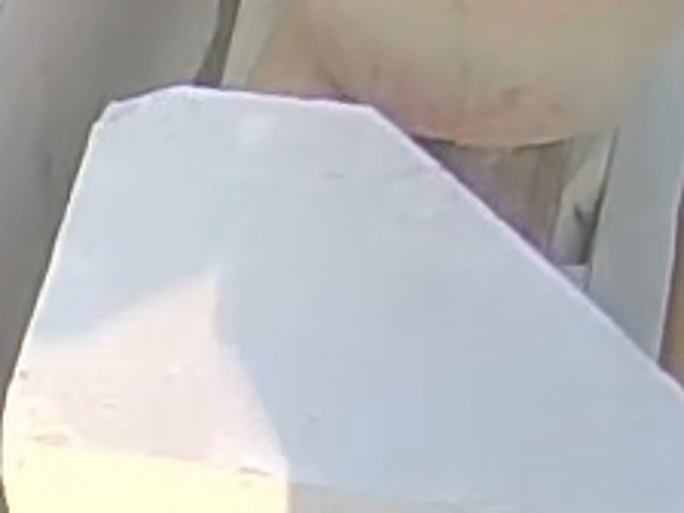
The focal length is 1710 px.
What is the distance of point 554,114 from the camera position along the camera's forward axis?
0.89 meters

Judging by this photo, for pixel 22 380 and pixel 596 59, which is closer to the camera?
pixel 22 380

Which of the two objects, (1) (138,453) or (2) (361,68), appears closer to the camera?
(1) (138,453)

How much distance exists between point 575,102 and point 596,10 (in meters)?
0.10

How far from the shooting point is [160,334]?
0.66 metres

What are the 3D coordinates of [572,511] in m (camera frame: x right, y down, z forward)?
(0.088, 0.098, 0.661)

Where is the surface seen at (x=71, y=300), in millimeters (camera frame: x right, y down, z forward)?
(-107, 17, 671)

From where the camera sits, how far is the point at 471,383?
673 millimetres

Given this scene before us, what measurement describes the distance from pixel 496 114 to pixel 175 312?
258 millimetres

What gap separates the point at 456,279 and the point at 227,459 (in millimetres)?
123

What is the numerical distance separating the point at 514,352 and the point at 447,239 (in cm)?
5.9

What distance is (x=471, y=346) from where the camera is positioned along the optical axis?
2.216ft

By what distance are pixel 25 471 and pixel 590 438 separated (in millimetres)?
214

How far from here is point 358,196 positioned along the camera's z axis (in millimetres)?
719

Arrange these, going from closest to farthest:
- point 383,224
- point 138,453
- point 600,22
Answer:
1. point 138,453
2. point 383,224
3. point 600,22

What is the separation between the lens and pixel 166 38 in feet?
4.23

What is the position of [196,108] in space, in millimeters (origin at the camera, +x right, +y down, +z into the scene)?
(-63, -65, 745)

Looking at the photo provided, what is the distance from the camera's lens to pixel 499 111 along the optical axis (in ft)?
2.83

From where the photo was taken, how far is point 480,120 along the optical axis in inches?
34.07

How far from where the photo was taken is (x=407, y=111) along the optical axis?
2.844 feet

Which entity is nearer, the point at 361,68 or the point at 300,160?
the point at 300,160

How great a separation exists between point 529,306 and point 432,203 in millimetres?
71

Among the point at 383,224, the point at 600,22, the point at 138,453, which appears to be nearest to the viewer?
the point at 138,453
